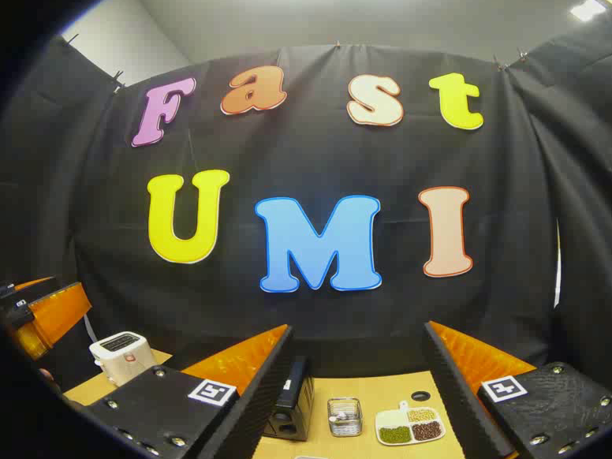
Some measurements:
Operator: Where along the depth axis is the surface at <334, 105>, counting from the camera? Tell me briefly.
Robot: The z-distance from the camera to the surface at <334, 105> is 675 mm.
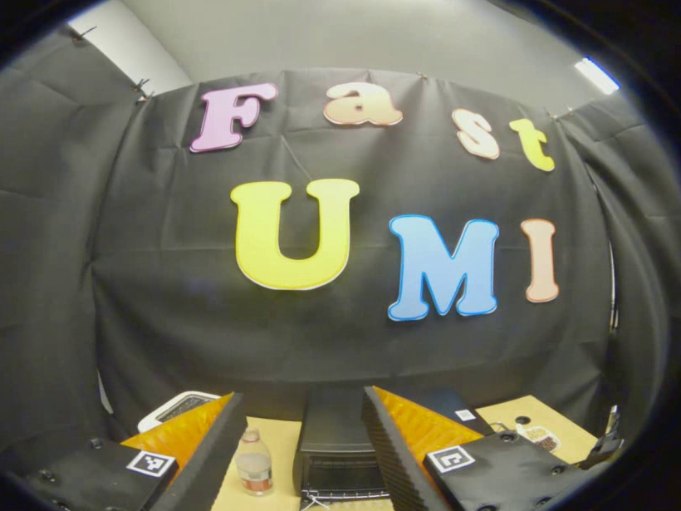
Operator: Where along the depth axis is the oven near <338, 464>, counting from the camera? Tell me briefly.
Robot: The z-distance from the camera to the oven near <338, 464> is 298 mm.
